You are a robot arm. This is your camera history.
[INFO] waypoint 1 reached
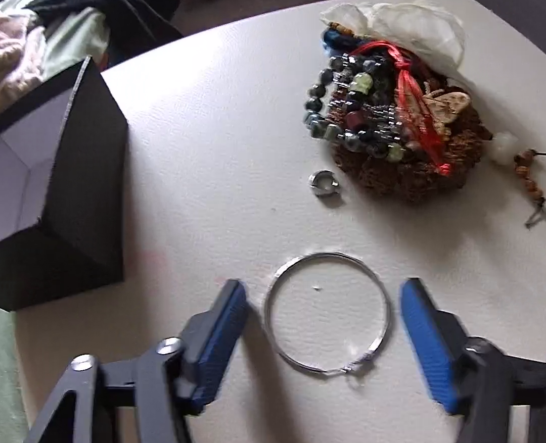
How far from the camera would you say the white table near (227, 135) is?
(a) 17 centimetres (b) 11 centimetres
(a)
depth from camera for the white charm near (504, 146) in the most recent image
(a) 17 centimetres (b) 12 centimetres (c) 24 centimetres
(b)
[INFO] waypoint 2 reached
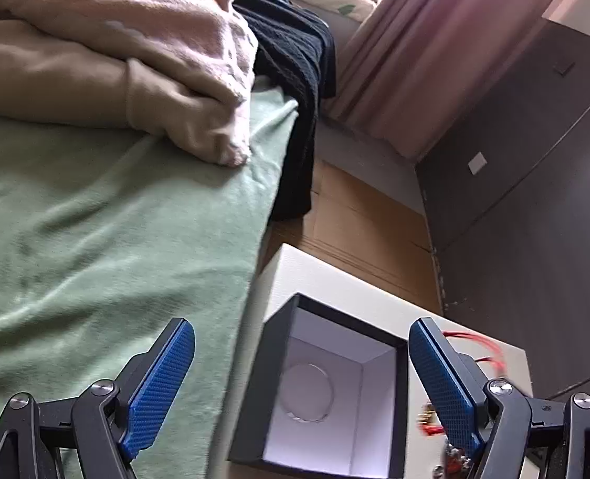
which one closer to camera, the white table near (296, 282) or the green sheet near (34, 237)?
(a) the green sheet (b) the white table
(a)
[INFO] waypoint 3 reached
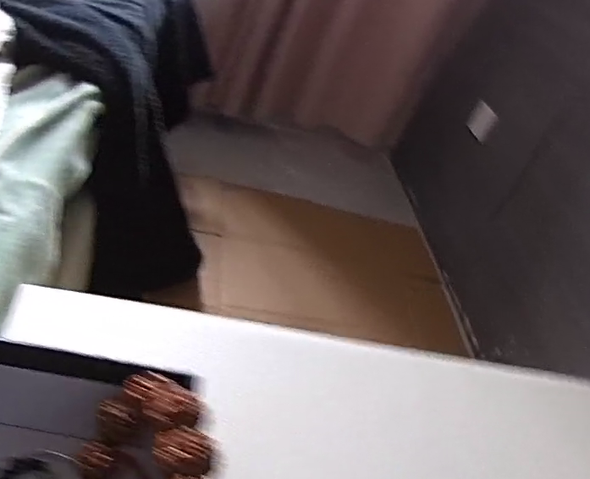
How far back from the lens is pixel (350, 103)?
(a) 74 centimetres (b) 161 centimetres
(b)
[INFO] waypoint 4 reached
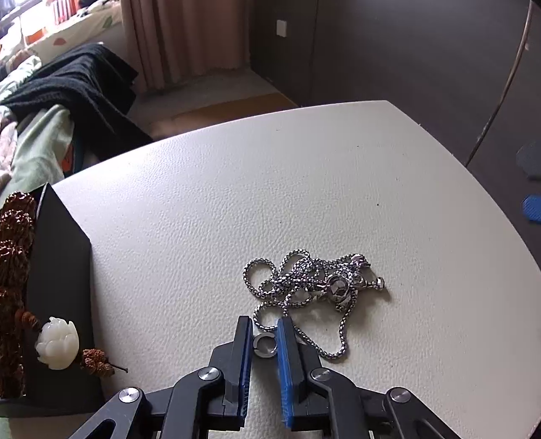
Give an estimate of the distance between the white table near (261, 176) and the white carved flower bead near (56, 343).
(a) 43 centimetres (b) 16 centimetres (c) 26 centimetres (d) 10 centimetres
(b)
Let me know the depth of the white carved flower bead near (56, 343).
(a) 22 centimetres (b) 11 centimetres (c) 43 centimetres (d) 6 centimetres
(d)
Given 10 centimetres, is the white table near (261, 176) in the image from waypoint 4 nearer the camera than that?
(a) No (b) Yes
(a)
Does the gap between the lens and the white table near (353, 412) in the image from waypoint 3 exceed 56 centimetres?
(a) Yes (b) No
(b)
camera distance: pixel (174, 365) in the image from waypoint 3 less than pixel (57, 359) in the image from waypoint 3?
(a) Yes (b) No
(b)
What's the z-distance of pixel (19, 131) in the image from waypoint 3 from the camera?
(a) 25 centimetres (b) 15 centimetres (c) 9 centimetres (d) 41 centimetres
(d)
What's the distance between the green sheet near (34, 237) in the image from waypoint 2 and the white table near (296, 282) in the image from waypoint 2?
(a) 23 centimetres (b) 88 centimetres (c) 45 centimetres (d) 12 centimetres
(a)
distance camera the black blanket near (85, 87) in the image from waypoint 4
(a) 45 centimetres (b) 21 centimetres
(a)
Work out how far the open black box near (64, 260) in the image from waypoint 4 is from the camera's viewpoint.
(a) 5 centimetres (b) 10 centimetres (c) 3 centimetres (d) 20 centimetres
(b)
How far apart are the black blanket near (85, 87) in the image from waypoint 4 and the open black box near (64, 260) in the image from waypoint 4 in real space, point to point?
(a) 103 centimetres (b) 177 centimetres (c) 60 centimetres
(c)
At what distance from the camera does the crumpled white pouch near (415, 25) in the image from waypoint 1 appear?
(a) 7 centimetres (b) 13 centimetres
(b)
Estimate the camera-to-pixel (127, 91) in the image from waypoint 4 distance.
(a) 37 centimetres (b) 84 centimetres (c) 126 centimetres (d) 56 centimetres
(b)
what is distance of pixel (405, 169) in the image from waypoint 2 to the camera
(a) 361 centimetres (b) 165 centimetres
(b)
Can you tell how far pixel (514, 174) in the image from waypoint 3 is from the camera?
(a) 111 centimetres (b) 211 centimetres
(a)
